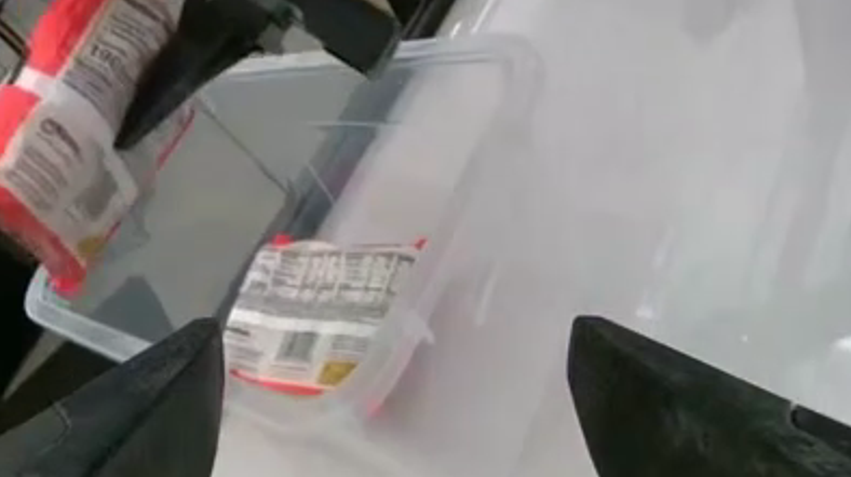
Query: The packet at 63,100: offset from the fingertips, in the hand frame in m?
Result: Move the gripper 0.106 meters left, 0.017 meters up and 0.148 meters forward.
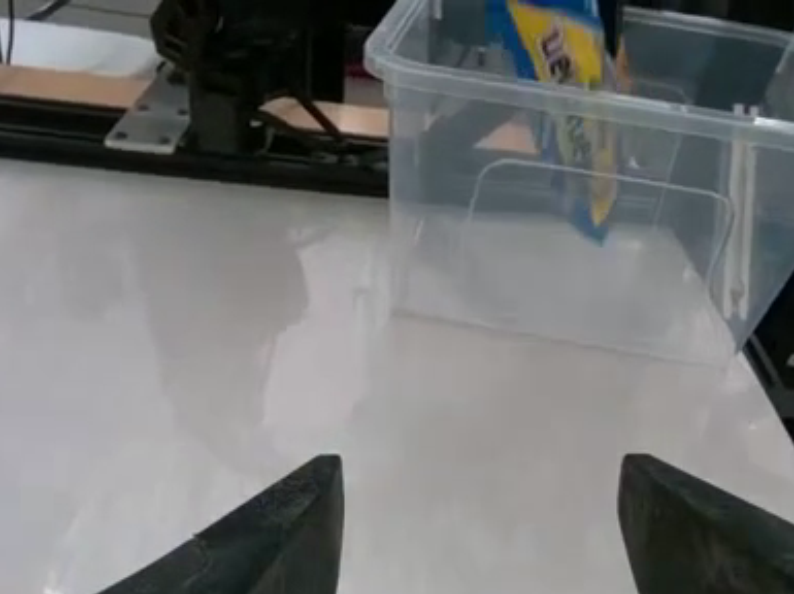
Query: The packet at 570,93: offset from the fingertips, in the hand frame in m?
Result: Move the gripper 0.054 meters right, 0.073 meters up and 0.225 meters forward.
